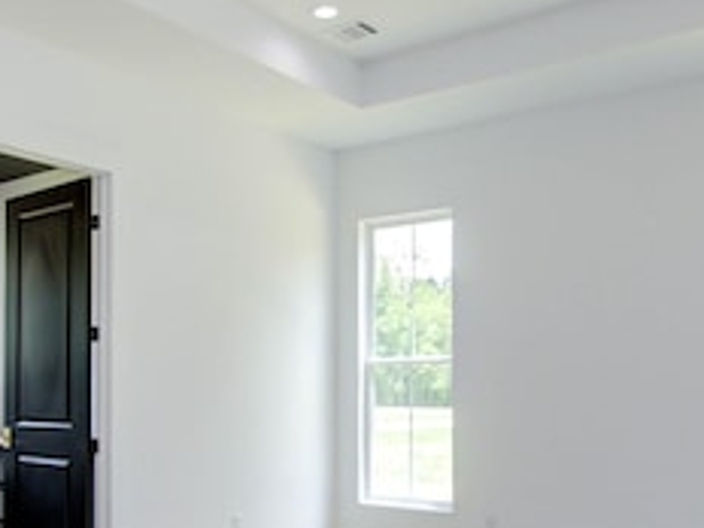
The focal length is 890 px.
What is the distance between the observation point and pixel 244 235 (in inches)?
230

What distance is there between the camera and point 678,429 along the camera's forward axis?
5119mm

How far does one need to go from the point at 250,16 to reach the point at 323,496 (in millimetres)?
3313

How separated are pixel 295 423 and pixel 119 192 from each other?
207cm

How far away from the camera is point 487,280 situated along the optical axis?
593 centimetres

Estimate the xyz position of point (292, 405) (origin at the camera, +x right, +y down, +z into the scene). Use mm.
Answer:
(-426, 996, 6073)

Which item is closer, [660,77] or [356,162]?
[660,77]

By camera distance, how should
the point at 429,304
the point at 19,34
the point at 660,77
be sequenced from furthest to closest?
the point at 429,304 > the point at 660,77 > the point at 19,34

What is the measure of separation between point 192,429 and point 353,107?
2.25 metres

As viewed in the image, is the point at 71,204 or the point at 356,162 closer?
the point at 71,204

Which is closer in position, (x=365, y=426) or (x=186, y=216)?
(x=186, y=216)

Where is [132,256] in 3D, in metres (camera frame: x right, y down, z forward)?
(-1.28, -0.03, 5.05)

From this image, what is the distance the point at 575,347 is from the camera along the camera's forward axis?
18.2 feet

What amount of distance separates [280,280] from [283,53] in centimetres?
161

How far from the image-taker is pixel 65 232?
5.20 m

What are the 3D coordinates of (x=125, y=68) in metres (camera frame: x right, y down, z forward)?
(-1.26, -1.06, 4.97)

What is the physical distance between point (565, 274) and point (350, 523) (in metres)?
2.33

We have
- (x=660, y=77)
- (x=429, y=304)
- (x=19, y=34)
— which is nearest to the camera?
(x=19, y=34)

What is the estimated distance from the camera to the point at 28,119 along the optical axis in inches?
178

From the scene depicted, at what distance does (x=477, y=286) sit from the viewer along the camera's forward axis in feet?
19.5

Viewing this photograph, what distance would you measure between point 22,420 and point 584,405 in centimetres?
349

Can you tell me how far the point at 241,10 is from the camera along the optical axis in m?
4.83

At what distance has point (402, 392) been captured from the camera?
632cm
